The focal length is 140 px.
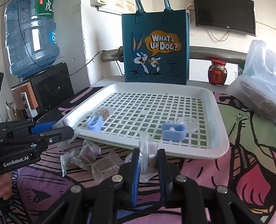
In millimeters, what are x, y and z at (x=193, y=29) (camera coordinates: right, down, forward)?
(606, -951, 1250)

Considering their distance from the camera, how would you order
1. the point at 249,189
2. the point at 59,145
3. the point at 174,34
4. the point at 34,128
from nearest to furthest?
1. the point at 249,189
2. the point at 34,128
3. the point at 59,145
4. the point at 174,34

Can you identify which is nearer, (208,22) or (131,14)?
(131,14)

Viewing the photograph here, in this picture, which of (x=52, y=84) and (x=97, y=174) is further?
(x=52, y=84)

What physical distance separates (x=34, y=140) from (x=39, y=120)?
0.969 feet

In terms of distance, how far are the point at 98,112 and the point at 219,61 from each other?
18.66 inches

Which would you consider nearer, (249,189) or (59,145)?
(249,189)

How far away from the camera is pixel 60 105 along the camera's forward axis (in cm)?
41.7

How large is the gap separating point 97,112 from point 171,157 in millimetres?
179

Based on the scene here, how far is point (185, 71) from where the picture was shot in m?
0.46

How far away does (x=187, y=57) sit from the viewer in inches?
17.13

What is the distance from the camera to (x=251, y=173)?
13.3cm

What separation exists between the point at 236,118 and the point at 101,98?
36.3 centimetres

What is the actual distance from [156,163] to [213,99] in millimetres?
249

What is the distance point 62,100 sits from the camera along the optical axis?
1.768 feet

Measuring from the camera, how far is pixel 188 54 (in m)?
0.43

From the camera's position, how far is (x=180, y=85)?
36.8 cm

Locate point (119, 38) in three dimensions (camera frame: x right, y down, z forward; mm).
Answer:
(-123, -474, 775)

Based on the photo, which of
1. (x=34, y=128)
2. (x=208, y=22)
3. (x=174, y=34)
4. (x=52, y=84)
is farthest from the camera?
(x=208, y=22)

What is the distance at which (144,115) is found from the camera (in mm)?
294

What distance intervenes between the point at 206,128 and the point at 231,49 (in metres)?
1.54

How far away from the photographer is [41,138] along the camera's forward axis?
0.13 m

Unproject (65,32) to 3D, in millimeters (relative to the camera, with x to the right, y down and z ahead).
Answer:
(-357, -386, 503)
